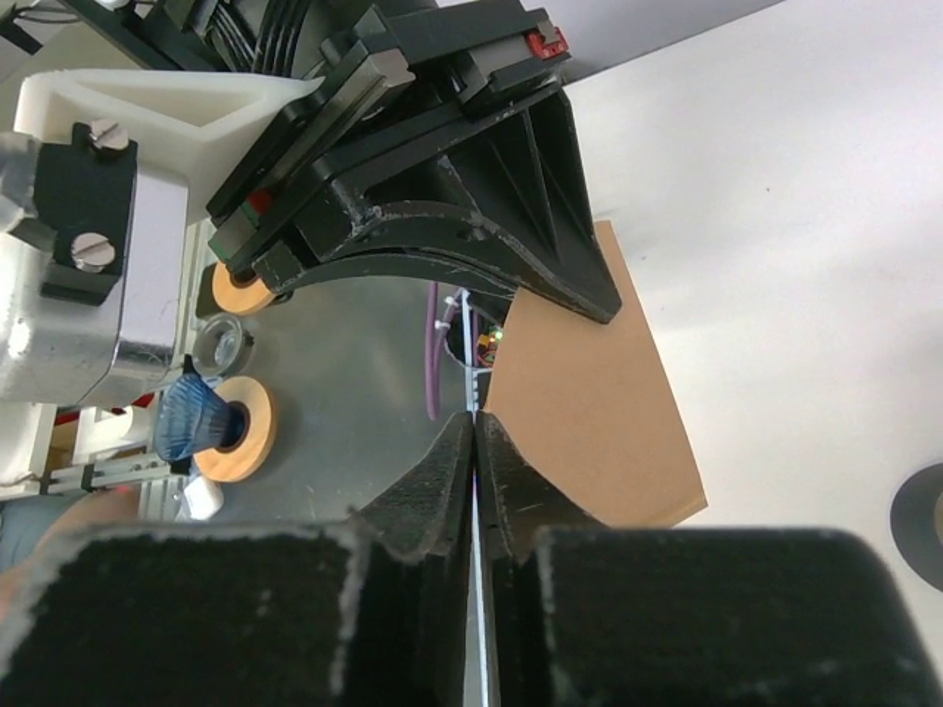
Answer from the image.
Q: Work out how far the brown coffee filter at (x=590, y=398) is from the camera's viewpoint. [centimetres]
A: 20.0
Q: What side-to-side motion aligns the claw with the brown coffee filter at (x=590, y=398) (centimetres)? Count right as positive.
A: 4.0
